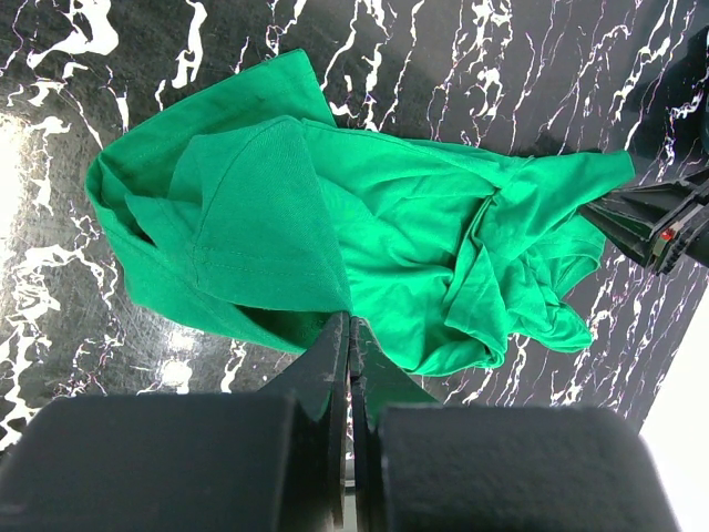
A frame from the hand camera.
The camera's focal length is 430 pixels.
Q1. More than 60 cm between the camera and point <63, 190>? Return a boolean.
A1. false

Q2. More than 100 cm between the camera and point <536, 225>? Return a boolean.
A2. false

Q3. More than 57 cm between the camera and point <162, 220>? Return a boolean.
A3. false

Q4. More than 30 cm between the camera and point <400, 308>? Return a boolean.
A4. true

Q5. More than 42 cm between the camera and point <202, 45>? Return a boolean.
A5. false

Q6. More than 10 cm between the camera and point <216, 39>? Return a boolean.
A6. true

